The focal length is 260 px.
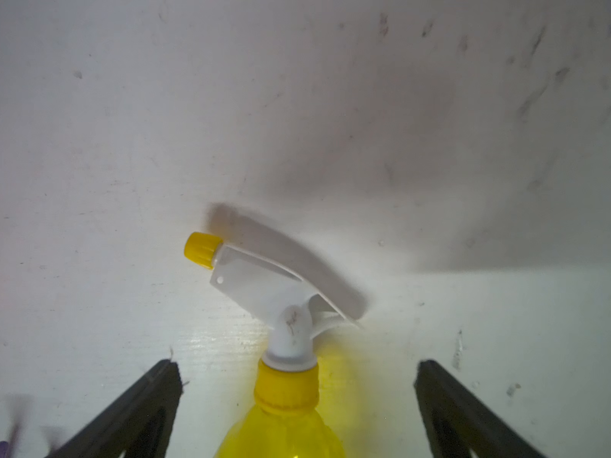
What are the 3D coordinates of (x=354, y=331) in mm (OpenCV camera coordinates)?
(26, 51, 140)

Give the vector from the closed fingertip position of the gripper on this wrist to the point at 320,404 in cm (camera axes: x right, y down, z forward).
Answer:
(1.1, 4.7, 5.7)

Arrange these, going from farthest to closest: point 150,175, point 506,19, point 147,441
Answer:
1. point 150,175
2. point 506,19
3. point 147,441

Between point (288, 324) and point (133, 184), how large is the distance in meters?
0.107

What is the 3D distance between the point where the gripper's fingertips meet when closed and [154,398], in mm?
49

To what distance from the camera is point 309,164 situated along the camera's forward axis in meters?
0.123

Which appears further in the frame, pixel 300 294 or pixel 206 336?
pixel 206 336

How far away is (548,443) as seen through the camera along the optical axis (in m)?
0.140

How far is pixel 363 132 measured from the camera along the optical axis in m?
0.118

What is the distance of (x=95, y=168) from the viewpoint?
0.444 feet

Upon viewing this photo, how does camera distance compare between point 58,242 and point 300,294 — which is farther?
point 58,242

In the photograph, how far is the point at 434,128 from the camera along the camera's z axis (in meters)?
0.115

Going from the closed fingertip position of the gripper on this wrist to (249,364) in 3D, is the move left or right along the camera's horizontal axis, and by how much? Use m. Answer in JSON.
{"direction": "left", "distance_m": 0.031}

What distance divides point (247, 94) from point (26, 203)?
0.477 feet

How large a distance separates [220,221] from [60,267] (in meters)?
0.108

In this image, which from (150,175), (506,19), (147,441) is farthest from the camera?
(150,175)

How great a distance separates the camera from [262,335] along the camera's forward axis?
14.7 centimetres

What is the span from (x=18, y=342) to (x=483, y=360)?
286 mm

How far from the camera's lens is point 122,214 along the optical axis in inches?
5.47

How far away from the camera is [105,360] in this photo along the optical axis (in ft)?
0.533

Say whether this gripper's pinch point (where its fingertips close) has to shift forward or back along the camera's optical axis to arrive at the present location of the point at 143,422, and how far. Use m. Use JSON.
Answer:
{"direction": "back", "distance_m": 0.019}

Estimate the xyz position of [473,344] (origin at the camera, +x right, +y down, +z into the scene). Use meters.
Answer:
(0.085, 0.055, 0.133)

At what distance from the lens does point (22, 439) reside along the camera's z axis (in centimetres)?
18.8

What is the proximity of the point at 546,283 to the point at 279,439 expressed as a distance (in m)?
0.141

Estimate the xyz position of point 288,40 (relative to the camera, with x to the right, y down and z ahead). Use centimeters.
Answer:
(-0.8, -7.8, 11.4)

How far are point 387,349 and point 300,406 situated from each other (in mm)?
53
